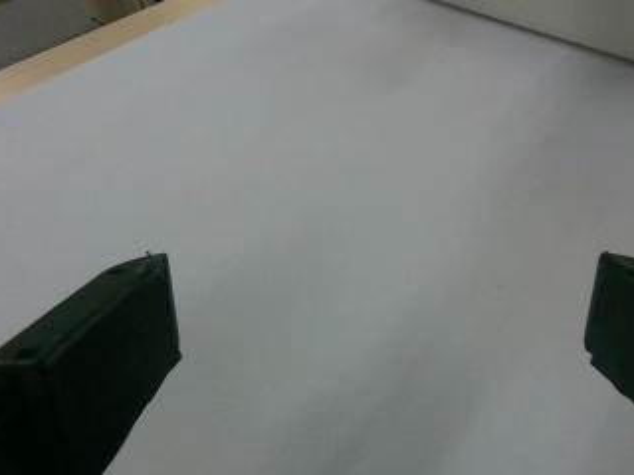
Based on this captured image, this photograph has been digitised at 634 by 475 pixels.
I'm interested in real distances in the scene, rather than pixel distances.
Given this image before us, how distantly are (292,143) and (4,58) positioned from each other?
77.24 inches

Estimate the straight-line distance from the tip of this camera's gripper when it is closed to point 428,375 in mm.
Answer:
84

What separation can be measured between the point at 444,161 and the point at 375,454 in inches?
6.54

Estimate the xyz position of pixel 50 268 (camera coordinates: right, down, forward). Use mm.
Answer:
(-135, 16, 228)

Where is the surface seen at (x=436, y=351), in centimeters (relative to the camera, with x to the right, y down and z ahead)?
(5.1, 4.9, 18.0)

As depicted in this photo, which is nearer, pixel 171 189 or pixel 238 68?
pixel 171 189

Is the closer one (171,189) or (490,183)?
(490,183)

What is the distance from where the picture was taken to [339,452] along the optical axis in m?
0.160

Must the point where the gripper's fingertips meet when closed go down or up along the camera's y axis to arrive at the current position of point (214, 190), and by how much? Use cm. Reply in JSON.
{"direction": "up", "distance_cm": 3.5}

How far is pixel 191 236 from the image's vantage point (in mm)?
234

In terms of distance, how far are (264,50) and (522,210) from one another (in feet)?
0.788

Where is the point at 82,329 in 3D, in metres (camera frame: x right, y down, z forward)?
(-0.035, 0.014, 0.067)

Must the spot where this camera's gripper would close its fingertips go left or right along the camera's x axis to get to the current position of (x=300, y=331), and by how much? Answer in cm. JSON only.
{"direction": "left", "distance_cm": 2.5}

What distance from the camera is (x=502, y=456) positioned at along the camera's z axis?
0.153 m

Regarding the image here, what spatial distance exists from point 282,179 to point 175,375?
0.402ft

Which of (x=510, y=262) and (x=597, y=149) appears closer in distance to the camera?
(x=510, y=262)

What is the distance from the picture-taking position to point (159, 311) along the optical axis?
87mm

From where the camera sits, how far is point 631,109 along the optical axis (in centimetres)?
26.3

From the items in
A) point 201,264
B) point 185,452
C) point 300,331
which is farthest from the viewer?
point 201,264

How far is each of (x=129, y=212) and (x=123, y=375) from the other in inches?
7.51

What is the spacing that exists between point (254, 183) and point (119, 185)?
0.081 m

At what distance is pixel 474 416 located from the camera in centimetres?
16.2

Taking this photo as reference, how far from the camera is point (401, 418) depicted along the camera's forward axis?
0.165 metres

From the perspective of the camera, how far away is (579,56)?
305mm

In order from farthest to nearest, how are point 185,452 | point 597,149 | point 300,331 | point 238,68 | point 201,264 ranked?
point 238,68
point 597,149
point 201,264
point 300,331
point 185,452

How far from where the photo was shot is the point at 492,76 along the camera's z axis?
30.1 cm

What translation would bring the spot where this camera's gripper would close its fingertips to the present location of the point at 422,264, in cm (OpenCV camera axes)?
(3.5, 0.6, 9.6)
